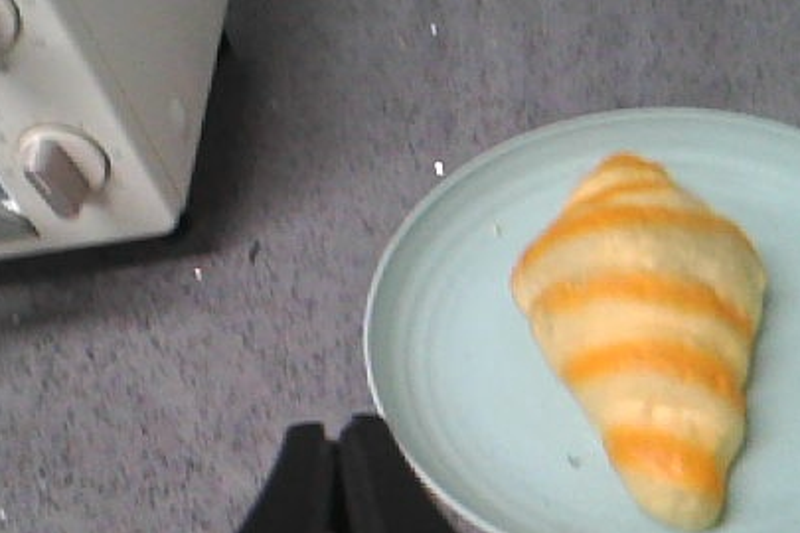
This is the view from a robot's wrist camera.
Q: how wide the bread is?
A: 7.9 centimeters
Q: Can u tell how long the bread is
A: 11.0 centimeters
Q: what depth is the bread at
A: 31.7 centimeters
